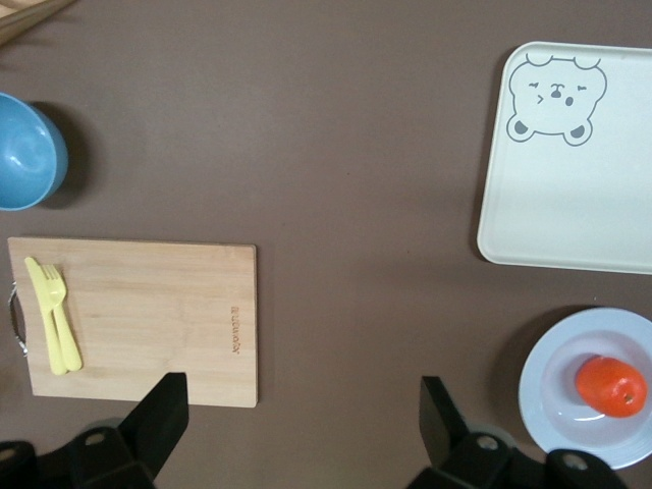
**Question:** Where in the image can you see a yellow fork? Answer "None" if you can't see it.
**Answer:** (67, 338)

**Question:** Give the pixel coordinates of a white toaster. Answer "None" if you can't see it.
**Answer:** None

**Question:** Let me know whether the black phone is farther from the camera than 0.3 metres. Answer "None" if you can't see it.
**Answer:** None

